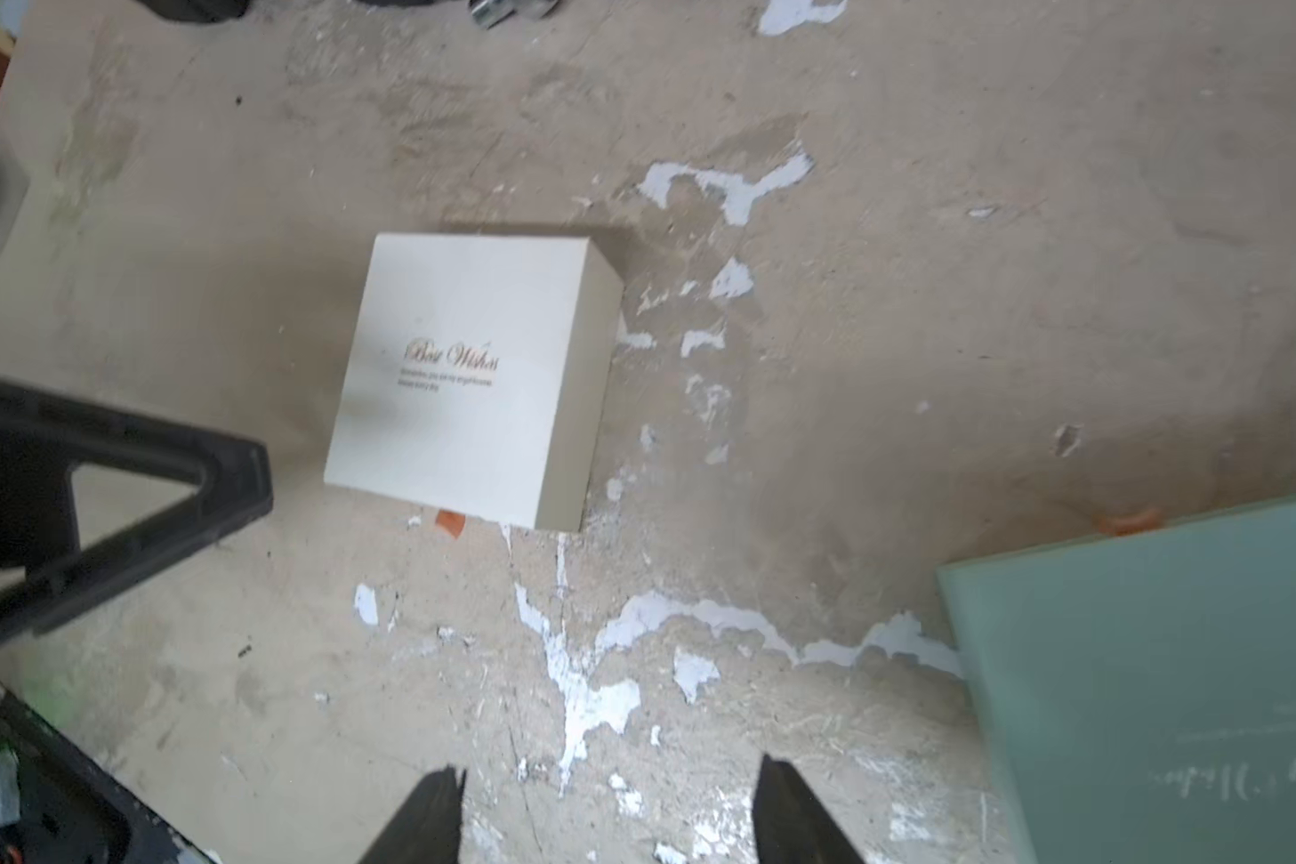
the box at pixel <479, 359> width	9.7cm.
